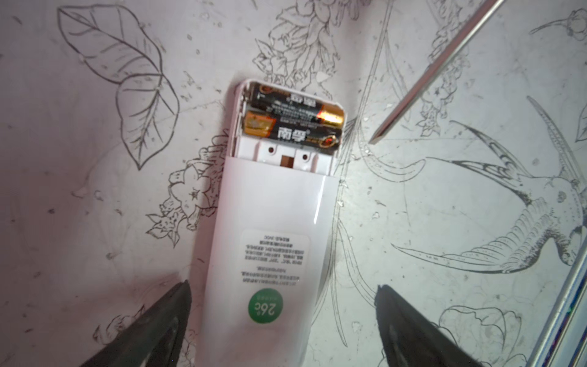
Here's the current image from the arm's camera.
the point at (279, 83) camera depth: 4.1 inches
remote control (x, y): (269, 222)
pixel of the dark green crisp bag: can't see any dark green crisp bag
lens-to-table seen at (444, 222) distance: 5.2 inches
